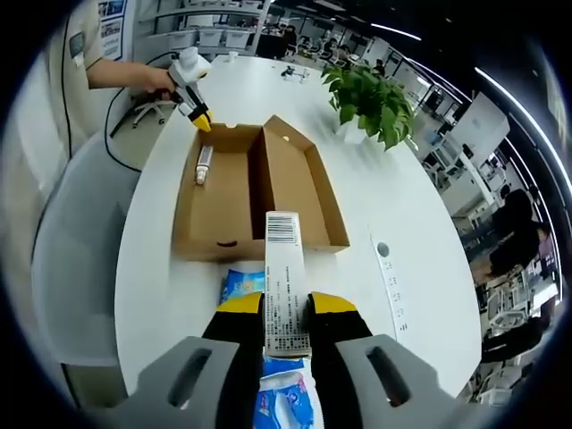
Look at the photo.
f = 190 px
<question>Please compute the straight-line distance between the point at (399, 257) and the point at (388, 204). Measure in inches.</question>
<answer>7.1 inches</answer>
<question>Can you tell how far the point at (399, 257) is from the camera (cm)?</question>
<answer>43.0 centimeters</answer>
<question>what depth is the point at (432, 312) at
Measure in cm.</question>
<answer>35.8 centimeters</answer>
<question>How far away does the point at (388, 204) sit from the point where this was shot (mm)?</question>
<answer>533 millimeters</answer>
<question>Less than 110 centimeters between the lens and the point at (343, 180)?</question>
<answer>yes</answer>
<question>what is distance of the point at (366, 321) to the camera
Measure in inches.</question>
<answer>12.5 inches</answer>
